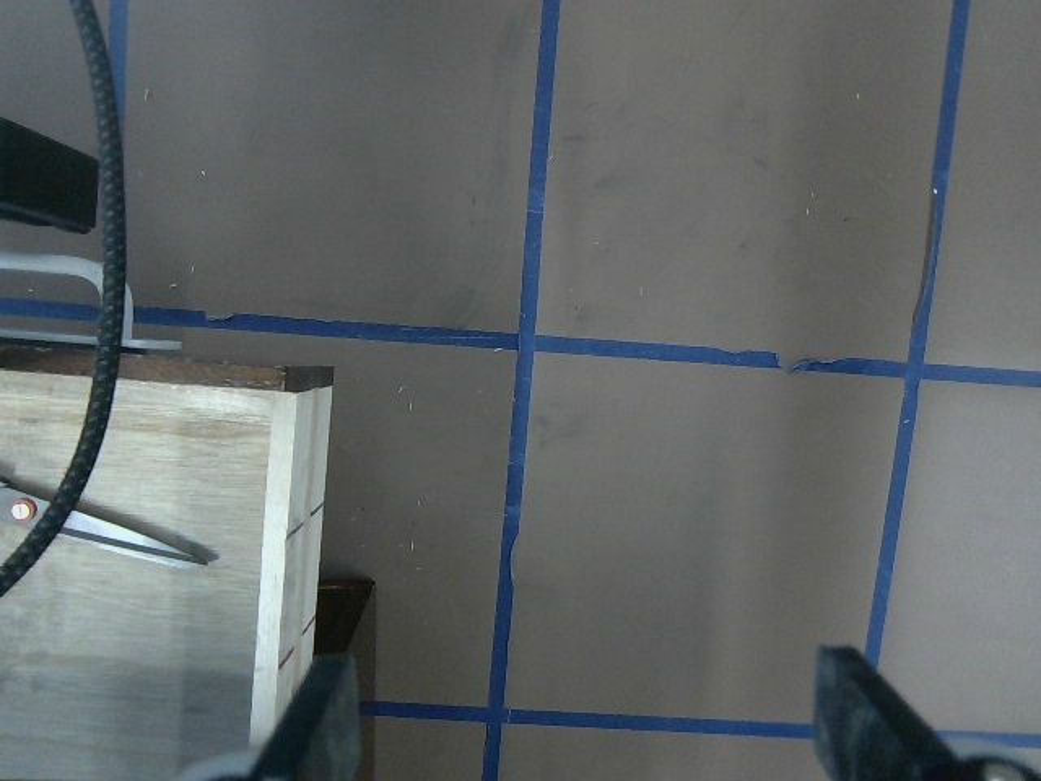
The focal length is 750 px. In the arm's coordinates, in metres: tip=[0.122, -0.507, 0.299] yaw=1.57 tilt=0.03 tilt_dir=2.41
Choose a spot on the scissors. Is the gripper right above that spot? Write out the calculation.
Scissors: at (23, 508)
Going straight down, the gripper lands at: (537, 449)
Offset right in the picture: about -0.232 m
Offset up in the picture: about -0.002 m
Picture right, in the arm's axes = (cos(yaw), sin(yaw)) = (cos(1.57), sin(1.57)) = (0.001, 1.000)
Picture up, in the arm's axes = (-sin(yaw), cos(yaw)) = (-1.000, 0.001)
Move = offset right * picture right + offset up * picture up = -0.232 * (0.001, 1.000) + (-0.002) * (-1.000, 0.001) = (0.002, -0.232) m
New position = tip + move = (0.122, -0.507) + (0.002, -0.232) = (0.124, -0.739) m
Length of the move = sqrt(0.002^2 + (-0.232)^2) = 0.232 m
Lined up (within 0.02 m)? 0.232 >= 0.02, so no
